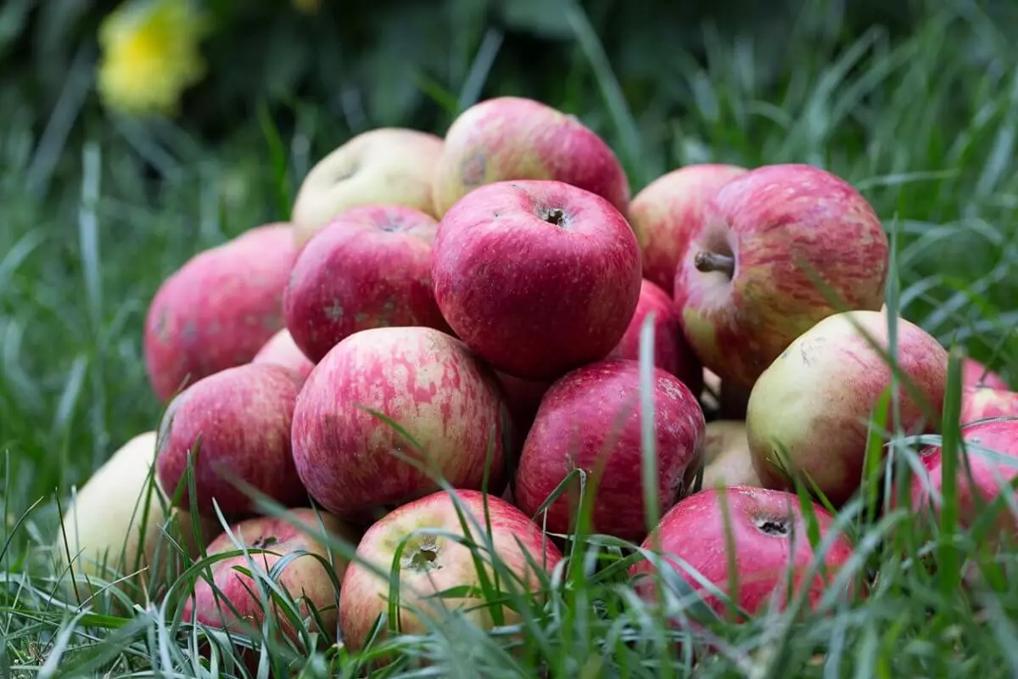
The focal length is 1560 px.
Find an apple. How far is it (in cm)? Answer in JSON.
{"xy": [752, 549], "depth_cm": 43.6}
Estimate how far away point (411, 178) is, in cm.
59.7
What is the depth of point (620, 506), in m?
0.471
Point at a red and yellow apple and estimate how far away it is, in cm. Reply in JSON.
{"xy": [777, 266], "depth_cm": 50.2}
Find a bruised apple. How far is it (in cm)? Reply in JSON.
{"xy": [217, 309], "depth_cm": 62.2}
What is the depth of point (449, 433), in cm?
48.1
